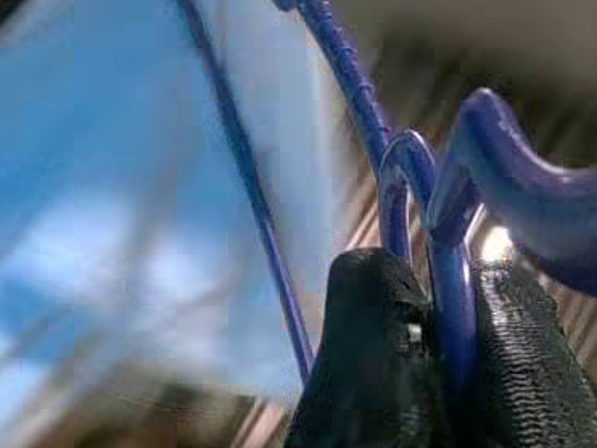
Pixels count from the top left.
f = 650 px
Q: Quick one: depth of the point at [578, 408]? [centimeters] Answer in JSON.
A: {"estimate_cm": 5.9}
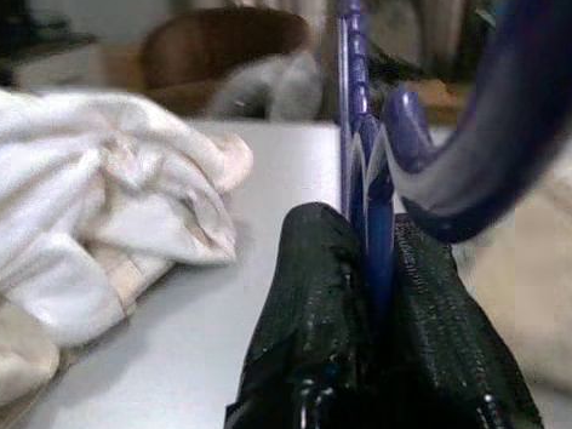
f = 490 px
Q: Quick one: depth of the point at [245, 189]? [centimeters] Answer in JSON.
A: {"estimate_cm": 54.7}
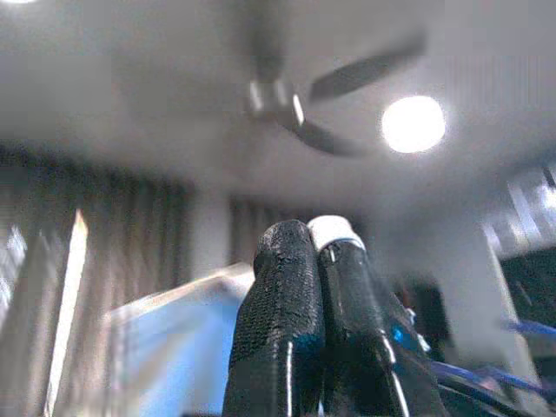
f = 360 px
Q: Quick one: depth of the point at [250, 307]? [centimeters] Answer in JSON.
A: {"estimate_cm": 6.6}
